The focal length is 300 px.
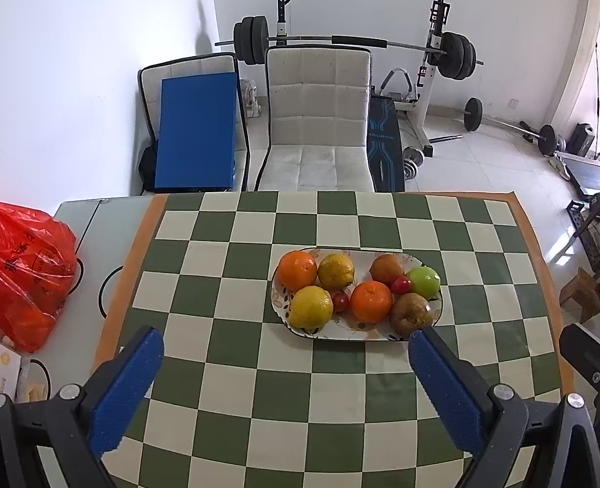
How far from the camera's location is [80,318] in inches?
17.29

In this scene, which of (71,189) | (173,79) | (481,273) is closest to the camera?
(481,273)

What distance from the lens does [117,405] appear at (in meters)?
0.068

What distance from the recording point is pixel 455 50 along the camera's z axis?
1352 millimetres

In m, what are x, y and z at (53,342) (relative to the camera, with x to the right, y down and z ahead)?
(-0.465, 0.190, 0.404)

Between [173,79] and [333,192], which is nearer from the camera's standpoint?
[333,192]

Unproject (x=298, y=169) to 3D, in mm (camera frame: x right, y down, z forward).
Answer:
(-3, -276, 1096)

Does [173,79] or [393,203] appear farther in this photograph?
[173,79]

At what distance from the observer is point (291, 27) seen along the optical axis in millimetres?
1608

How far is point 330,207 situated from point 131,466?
579 millimetres

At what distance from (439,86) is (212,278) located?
2337 mm

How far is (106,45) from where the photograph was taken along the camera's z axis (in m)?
0.667

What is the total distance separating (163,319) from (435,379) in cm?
45.6

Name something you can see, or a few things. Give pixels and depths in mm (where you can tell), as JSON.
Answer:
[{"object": "green apple", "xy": [424, 282], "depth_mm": 426}, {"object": "red plastic bag", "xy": [13, 265]}, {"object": "white chair", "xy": [316, 119], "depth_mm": 1101}, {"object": "green checkered cloth", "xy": [282, 397], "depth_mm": 381}, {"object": "oval patterned plate", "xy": [358, 334], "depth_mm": 418}]

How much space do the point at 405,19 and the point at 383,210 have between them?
1787 millimetres

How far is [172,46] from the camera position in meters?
1.118

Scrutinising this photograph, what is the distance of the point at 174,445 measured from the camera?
328 mm

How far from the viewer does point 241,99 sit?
1.044m
